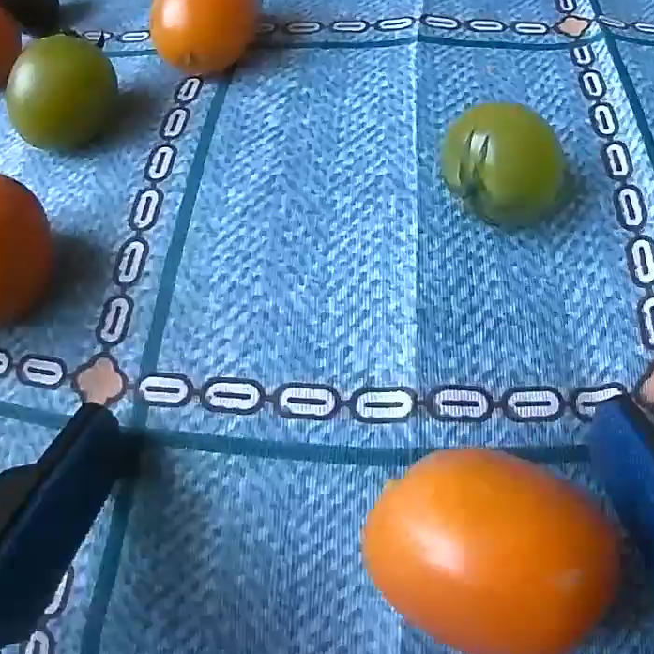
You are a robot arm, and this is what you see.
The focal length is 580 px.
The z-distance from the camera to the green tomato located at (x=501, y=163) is 12.4 cm.
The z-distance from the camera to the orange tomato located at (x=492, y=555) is 7.4 cm.
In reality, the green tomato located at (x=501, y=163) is 3.0 cm wide.
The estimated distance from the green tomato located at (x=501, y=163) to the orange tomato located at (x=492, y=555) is 8.1 cm.
